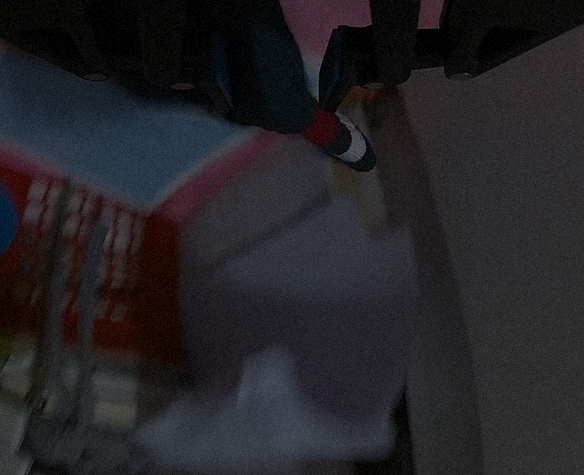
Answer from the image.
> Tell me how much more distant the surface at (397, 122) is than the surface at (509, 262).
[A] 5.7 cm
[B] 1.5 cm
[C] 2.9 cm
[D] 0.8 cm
A
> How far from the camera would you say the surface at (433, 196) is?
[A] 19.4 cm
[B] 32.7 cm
A
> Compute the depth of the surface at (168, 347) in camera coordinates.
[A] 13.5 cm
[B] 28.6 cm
B
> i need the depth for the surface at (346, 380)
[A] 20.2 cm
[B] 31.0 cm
A
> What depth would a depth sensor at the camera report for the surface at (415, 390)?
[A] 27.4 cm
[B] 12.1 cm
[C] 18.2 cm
C
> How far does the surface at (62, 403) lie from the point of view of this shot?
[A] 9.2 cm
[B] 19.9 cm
B
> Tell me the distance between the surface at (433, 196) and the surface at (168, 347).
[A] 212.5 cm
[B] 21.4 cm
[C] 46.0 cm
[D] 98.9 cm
B
